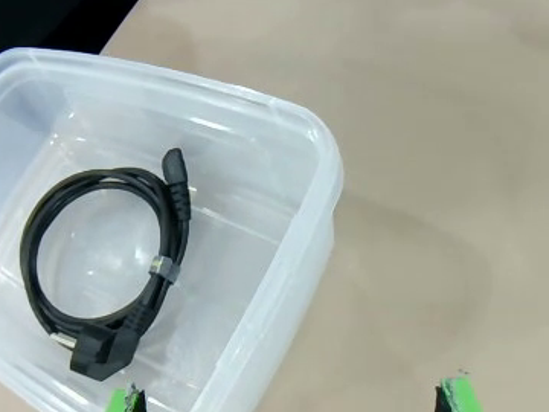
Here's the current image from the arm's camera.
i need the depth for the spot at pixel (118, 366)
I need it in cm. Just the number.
35.4

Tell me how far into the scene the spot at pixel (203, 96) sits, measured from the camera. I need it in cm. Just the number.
33.7

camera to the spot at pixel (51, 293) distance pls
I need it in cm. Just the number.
42.5

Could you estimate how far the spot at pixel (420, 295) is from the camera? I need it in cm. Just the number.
35.6

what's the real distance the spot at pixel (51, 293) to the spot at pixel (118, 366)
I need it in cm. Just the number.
11.1

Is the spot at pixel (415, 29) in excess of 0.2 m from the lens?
Yep

